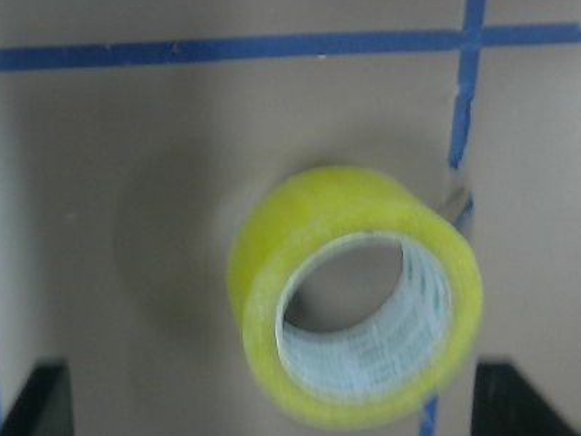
The real-world width of the tape is close to 123 mm.
Seen from the camera, the tape lies at a depth of 326 mm.
